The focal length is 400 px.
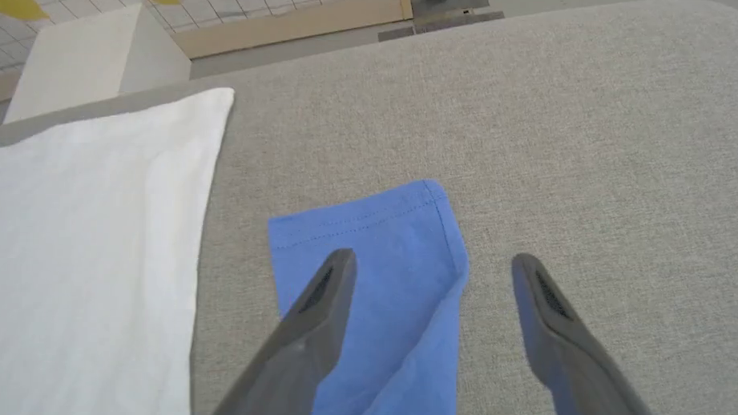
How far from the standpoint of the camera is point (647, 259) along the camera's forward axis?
7.29 inches

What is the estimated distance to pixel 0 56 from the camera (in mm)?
858

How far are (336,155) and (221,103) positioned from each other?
0.10m

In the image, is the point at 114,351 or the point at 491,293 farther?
the point at 114,351

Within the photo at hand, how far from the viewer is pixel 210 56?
882 millimetres

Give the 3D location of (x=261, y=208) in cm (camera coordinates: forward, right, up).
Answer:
(24.5, -6.3, -0.1)

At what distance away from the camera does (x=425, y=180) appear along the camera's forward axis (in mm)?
228

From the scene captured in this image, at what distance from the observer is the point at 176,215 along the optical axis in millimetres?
254

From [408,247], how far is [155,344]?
143 mm

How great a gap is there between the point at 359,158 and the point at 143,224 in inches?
5.45

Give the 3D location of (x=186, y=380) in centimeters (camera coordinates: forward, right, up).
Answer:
(20.4, -9.1, -8.7)

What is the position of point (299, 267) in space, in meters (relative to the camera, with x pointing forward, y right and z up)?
(0.219, -0.037, -0.033)

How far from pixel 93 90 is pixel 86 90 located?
0.52 inches

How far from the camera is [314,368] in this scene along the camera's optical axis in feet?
0.26

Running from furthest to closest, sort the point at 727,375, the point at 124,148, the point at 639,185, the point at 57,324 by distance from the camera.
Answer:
1. the point at 124,148
2. the point at 57,324
3. the point at 639,185
4. the point at 727,375

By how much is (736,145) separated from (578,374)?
0.23 metres

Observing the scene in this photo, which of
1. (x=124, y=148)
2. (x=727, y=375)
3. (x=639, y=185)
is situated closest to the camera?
(x=727, y=375)

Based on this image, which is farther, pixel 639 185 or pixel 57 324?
pixel 57 324

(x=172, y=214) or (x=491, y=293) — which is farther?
(x=172, y=214)

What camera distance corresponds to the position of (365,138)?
25.5 cm

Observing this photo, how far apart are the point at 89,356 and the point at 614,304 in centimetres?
27.5

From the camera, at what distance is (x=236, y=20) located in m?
0.80

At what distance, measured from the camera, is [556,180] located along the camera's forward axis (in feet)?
0.70
